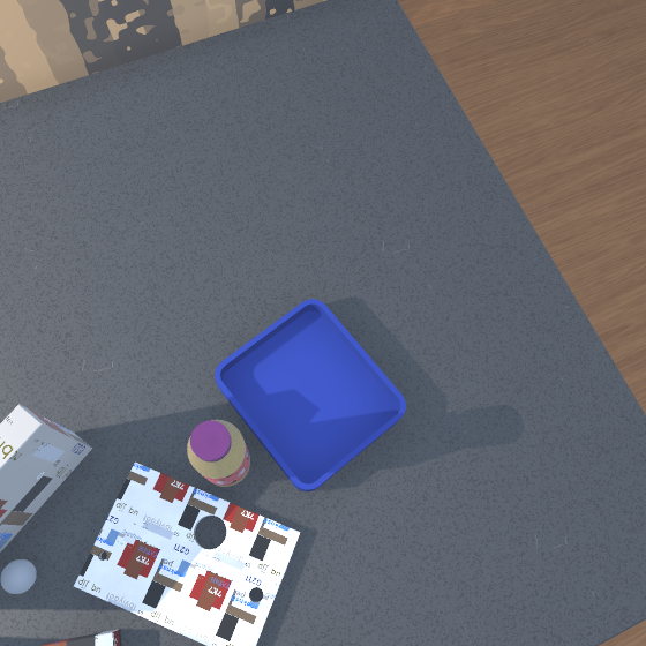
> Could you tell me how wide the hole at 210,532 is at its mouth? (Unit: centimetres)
3.0 cm
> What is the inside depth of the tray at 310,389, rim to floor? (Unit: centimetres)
2.0 cm
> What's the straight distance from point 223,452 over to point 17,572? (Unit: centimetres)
22.9 cm
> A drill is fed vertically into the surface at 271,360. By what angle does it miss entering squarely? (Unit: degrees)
0°
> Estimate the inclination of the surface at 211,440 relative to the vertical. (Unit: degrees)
90°
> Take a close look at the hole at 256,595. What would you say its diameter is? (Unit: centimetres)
1.3 cm
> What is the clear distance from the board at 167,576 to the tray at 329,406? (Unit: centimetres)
3.5 cm
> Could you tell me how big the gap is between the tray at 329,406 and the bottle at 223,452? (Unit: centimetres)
1.3 cm
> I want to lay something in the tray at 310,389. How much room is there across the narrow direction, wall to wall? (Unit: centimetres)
12.2 cm
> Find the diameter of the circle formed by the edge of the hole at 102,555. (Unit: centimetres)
0.8 cm
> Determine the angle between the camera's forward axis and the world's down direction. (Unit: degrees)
19°
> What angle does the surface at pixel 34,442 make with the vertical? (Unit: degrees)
1°
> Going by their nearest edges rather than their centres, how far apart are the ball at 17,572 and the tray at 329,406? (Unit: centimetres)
22.1 cm
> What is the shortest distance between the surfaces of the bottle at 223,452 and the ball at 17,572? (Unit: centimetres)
16.4 cm
